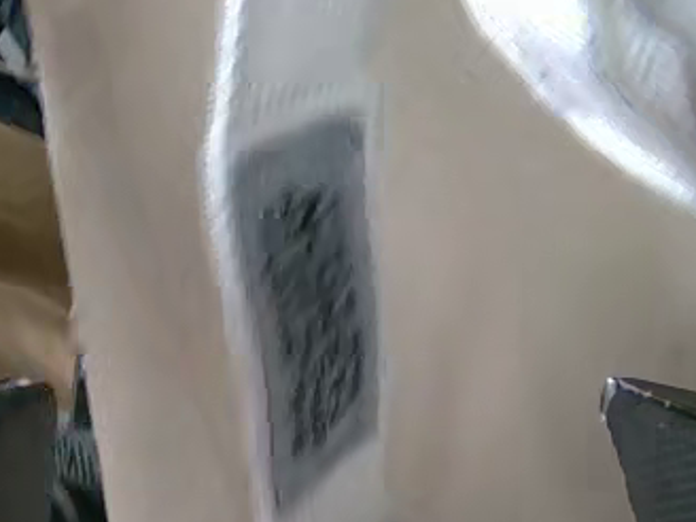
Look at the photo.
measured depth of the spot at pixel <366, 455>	9.9 cm
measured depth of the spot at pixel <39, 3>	26.1 cm
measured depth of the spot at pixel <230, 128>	7.4 cm
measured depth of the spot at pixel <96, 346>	17.1 cm
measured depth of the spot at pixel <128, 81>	20.6 cm
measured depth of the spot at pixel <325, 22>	7.9 cm
